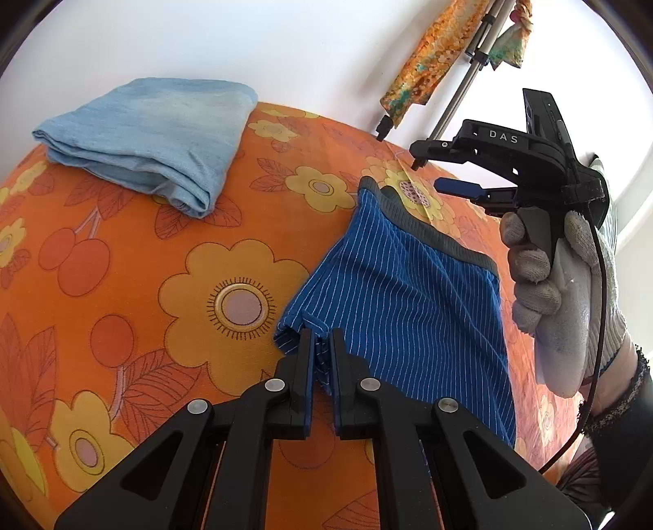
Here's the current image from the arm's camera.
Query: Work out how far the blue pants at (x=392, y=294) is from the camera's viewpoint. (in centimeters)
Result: 17.9 centimeters.
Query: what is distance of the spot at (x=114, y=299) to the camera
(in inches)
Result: 4.6 inches.
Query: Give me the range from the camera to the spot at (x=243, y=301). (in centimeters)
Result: 15.1 centimeters.
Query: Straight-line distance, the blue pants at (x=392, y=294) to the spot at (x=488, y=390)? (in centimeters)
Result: 11.4 centimeters.
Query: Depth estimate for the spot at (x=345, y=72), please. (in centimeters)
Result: 32.8 centimeters.
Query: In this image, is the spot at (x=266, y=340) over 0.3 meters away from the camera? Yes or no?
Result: No.
